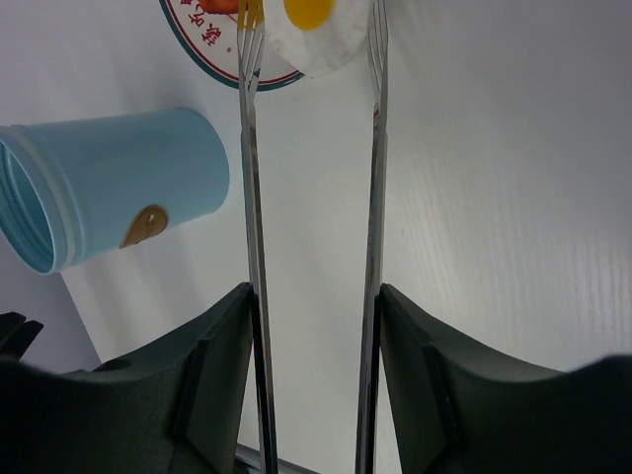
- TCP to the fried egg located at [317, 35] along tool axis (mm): 163
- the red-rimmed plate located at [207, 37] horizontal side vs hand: left
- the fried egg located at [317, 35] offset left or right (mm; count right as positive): 1
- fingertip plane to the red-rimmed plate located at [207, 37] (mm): 232
